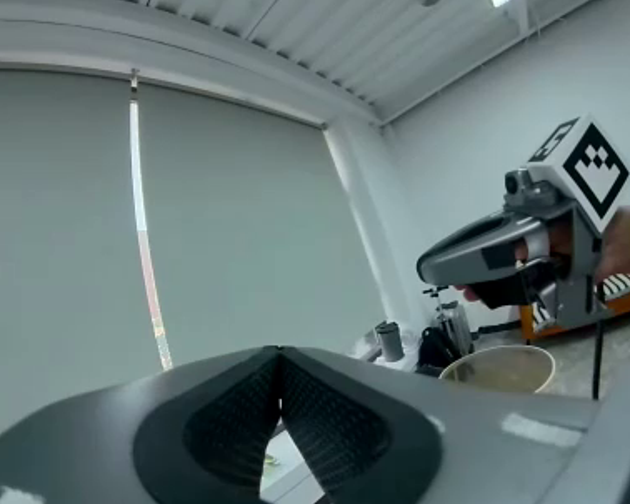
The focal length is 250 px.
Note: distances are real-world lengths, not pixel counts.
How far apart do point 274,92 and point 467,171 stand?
7.080 ft

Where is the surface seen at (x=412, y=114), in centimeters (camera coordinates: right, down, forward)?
(121.5, -163.0, 271.5)

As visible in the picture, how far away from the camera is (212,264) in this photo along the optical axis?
117.8cm

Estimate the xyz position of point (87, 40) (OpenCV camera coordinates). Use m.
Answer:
(-1.133, -1.060, 0.702)

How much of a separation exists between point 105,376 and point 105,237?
55.9 cm

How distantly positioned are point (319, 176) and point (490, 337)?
241.6 centimetres

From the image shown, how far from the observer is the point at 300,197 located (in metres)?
1.785

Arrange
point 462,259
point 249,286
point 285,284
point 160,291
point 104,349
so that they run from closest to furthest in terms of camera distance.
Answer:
point 462,259 → point 104,349 → point 160,291 → point 249,286 → point 285,284

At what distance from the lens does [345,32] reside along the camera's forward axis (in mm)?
1575

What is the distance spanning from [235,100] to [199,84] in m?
0.304

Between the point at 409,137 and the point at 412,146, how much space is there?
0.114 meters

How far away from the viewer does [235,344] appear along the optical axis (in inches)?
45.65

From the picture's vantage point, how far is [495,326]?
8.113ft

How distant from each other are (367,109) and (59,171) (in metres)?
2.801

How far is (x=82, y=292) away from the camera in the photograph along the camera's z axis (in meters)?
0.730

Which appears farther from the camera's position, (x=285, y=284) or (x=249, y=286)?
(x=285, y=284)

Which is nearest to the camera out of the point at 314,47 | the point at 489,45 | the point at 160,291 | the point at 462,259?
the point at 462,259

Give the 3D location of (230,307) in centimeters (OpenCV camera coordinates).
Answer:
(-41.0, 28.2, 119.0)

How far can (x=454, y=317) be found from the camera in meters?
2.114

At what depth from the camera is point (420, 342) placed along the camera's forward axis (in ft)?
6.635

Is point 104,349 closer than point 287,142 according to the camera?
Yes

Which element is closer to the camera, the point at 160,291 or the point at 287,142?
the point at 160,291

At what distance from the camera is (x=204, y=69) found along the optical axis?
1229 mm
